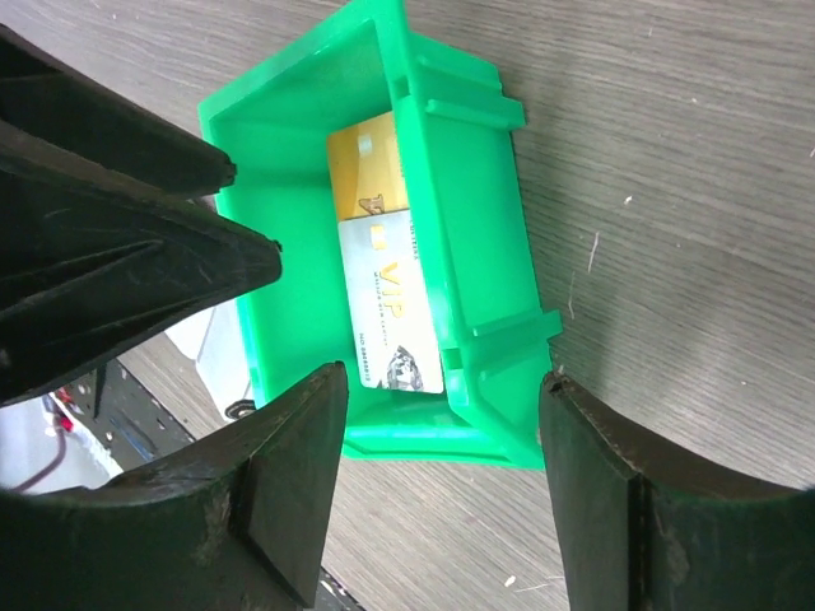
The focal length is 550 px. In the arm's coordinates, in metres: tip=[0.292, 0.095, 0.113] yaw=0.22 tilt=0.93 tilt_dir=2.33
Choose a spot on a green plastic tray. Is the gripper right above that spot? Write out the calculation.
Green plastic tray: at (362, 69)
Where the gripper would land: (583, 330)
Gap right in the image ~ -0.068 m
Gap up in the image ~ 0.104 m
Image right, in the arm's axes = (cos(yaw), sin(yaw)) = (cos(0.22), sin(0.22)) = (0.976, 0.218)
Image up, in the arm's axes = (-sin(yaw), cos(yaw)) = (-0.218, 0.976)
Move = gap right * image right + gap up * image up = -0.068 * (0.976, 0.218) + 0.104 * (-0.218, 0.976) = (-0.089, 0.087) m
Goal = tip + move = (0.292, 0.095) + (-0.089, 0.087) = (0.203, 0.182) m
Distance to move = sqrt((-0.089)**2 + 0.087**2) = 0.124 m
Lined up (within 0.02 m)? 0.124 >= 0.02, so no
